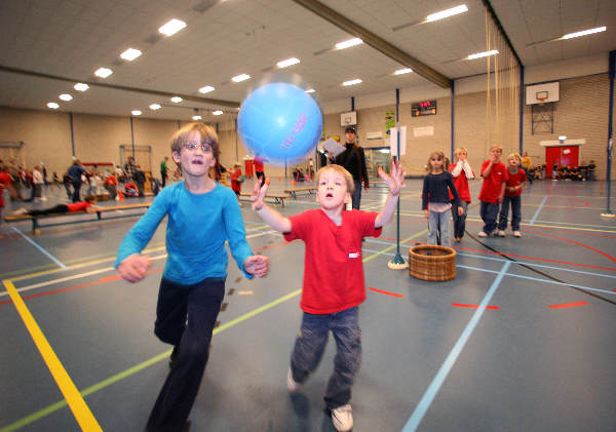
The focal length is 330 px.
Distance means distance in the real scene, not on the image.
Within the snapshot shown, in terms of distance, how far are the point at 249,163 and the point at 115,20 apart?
23.1 meters

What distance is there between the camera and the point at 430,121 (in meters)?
23.8

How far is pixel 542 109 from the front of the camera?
19.4 m

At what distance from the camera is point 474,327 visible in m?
3.03

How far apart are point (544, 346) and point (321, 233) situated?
218 centimetres

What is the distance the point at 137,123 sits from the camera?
32.6 meters

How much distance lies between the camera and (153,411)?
1768 millimetres

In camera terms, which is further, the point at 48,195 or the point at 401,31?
the point at 48,195

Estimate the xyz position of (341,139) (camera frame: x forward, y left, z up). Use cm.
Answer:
(2886, -291, 672)

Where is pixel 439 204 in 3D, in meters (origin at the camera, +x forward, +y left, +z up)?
(5.19, -2.07, 0.18)

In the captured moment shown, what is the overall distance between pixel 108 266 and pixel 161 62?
15400 mm

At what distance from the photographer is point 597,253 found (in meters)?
5.20

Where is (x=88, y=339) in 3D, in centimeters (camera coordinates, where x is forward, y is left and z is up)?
(302, 200, -113)

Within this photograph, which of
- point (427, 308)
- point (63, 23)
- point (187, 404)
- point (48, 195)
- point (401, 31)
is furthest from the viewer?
point (48, 195)

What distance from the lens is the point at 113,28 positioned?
12773 mm

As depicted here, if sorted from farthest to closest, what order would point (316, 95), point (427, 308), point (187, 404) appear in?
point (427, 308) → point (316, 95) → point (187, 404)

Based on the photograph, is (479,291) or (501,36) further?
(501,36)

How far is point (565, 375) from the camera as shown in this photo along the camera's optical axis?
7.61 ft

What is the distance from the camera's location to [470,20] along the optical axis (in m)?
13.1

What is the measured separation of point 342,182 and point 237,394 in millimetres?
1588

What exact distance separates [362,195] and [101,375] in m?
12.9

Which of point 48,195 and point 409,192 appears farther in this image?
point 48,195

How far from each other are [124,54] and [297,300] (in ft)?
56.4
